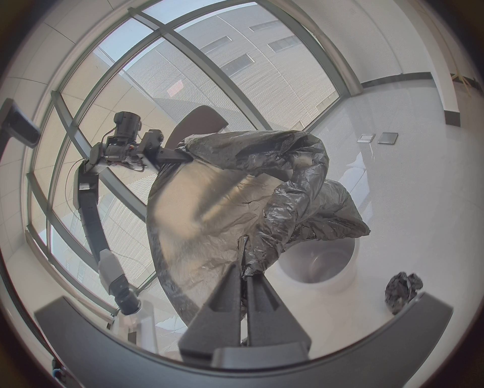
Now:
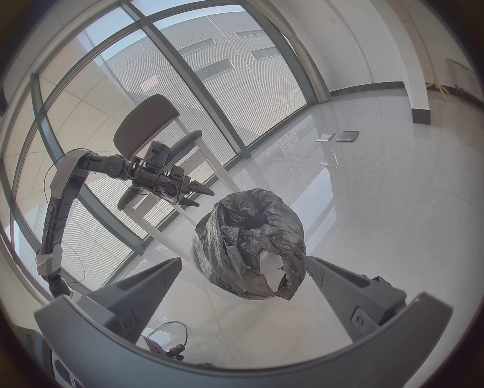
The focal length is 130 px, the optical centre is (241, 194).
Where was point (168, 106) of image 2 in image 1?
[217, 116]
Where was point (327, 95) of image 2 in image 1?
[359, 87]
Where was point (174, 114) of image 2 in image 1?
[223, 124]
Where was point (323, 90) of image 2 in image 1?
[354, 81]
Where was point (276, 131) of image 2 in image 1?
[312, 128]
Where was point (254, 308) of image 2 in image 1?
[314, 301]
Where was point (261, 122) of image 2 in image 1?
[296, 121]
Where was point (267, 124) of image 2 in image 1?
[302, 121]
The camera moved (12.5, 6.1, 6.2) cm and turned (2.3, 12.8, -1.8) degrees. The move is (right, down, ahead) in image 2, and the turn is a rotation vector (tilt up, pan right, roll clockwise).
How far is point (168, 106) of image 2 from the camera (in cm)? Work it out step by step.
In image 1: (217, 116)
Lens distortion: too large to triangulate
Depth ≈ 55.9 cm
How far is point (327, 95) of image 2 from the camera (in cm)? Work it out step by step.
In image 1: (359, 87)
Lens distortion: too large to triangulate
Depth ≈ 134.2 cm
